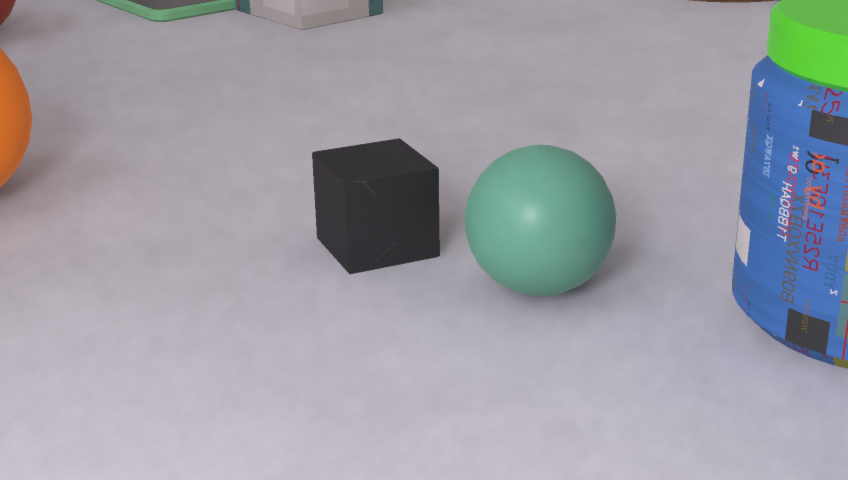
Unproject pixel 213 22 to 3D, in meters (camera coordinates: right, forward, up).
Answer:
(-0.134, 0.758, 0.139)

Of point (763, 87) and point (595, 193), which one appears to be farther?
point (595, 193)

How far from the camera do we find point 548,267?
0.368 metres

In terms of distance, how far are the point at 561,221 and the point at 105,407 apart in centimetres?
14.5

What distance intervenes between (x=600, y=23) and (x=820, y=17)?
410mm

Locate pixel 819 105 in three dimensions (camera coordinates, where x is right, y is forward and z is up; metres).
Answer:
(0.107, 0.320, 0.036)

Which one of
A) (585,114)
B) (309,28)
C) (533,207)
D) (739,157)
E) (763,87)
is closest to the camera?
(763,87)

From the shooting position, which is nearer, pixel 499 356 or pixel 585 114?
pixel 499 356

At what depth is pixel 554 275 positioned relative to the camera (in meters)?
0.370

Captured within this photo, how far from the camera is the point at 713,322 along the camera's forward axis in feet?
1.224

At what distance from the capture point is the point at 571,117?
0.566m

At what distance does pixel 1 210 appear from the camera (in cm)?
47.0

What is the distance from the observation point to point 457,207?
0.464 metres

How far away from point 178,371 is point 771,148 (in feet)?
0.603

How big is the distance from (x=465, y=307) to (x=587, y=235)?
4.8 cm

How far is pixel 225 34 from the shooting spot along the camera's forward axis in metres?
0.728

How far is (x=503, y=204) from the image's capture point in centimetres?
36.7

